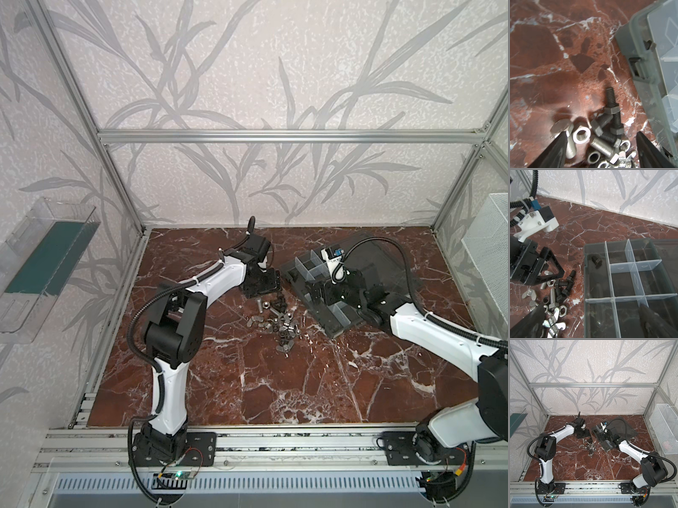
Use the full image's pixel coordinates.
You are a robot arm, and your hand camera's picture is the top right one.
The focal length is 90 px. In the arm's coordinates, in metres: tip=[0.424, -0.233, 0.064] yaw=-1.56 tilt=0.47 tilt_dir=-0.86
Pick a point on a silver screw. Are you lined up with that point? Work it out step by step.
Silver screw: at (600, 143)
Going straight down, the gripper lands at: (589, 113)
Offset right in the image: about 0.014 m
Offset up in the image: about -0.043 m
Image right, in the arm's axes = (cos(yaw), sin(yaw)) = (cos(-1.56), sin(-1.56)) = (0.011, -1.000)
Image up, in the arm's axes = (-sin(yaw), cos(yaw)) = (1.000, 0.011)
Move = offset right * image right + offset up * image up = 0.014 * (0.011, -1.000) + (-0.043) * (1.000, 0.011) = (-0.043, -0.014) m
Goal = tip + move = (0.424, -0.233) + (-0.043, -0.014) = (0.381, -0.247) m
Distance to move = sqrt((-0.043)^2 + (-0.014)^2) = 0.045 m
Lined up (within 0.02 m)? 0.045 >= 0.02, so no
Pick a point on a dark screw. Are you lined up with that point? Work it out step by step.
Dark screw: at (613, 107)
Going straight down, the gripper lands at: (589, 113)
Offset right in the image: about 0.028 m
Offset up in the image: about 0.013 m
Image right, in the arm's axes = (cos(yaw), sin(yaw)) = (cos(-1.56), sin(-1.56)) = (0.011, -1.000)
Image up, in the arm's axes = (-sin(yaw), cos(yaw)) = (1.000, 0.011)
Move = offset right * image right + offset up * image up = 0.028 * (0.011, -1.000) + 0.013 * (1.000, 0.011) = (0.013, -0.028) m
Goal = tip + move = (0.424, -0.233) + (0.013, -0.028) = (0.437, -0.261) m
Distance to move = sqrt(0.013^2 + (-0.028)^2) = 0.031 m
Lined up (within 0.02 m)? 0.031 >= 0.02, so no
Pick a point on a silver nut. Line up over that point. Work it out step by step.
Silver nut: at (581, 135)
Going straight down, the gripper lands at: (589, 113)
Offset right in the image: about -0.012 m
Offset up in the image: about -0.029 m
Image right, in the arm's axes = (cos(yaw), sin(yaw)) = (cos(-1.56), sin(-1.56)) = (0.011, -1.000)
Image up, in the arm's axes = (-sin(yaw), cos(yaw)) = (1.000, 0.011)
Move = offset right * image right + offset up * image up = -0.012 * (0.011, -1.000) + (-0.029) * (1.000, 0.011) = (-0.029, 0.012) m
Goal = tip + move = (0.424, -0.233) + (-0.029, 0.012) = (0.395, -0.221) m
Distance to move = sqrt((-0.029)^2 + 0.012^2) = 0.031 m
Lined up to begin with (within 0.02 m)? 0.031 >= 0.02, so no
